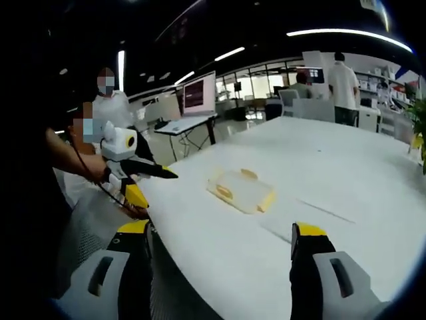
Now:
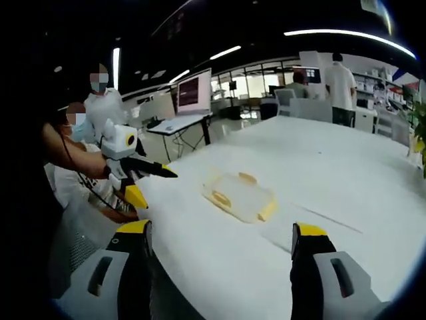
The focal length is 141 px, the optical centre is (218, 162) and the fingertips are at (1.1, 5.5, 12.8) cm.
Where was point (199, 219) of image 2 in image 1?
[203, 210]
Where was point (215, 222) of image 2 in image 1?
[218, 213]
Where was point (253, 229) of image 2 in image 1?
[253, 219]
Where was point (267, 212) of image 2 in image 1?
[266, 204]
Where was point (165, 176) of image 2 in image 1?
[165, 177]
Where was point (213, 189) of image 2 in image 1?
[218, 183]
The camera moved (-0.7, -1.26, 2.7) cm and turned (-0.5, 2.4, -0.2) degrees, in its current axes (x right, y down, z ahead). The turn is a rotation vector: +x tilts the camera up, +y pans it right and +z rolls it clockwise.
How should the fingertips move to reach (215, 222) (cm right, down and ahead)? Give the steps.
In image 1: (218, 213)
Lens distortion: too large to triangulate
Estimated depth ~ 27.7 cm
Right of the camera ~ -0.6 cm
Down from the camera ~ 12.6 cm
Offset = (right, down, depth) - fingertips = (-0.6, 12.6, 27.7) - (1.1, 5.5, 12.8) = (-1.7, 7.1, 14.9) cm
Would closing now pinch that exact spot? no
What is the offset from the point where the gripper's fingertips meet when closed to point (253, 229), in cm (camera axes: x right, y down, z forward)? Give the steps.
In image 1: (253, 219)
Lens distortion: too large to triangulate
Estimated depth ~ 24.3 cm
Right of the camera ~ 6.8 cm
Down from the camera ~ 12.8 cm
Offset = (right, down, depth) - fingertips = (6.8, 12.8, 24.3) - (1.1, 5.5, 12.8) = (5.7, 7.3, 11.5) cm
Would closing now pinch that exact spot? no
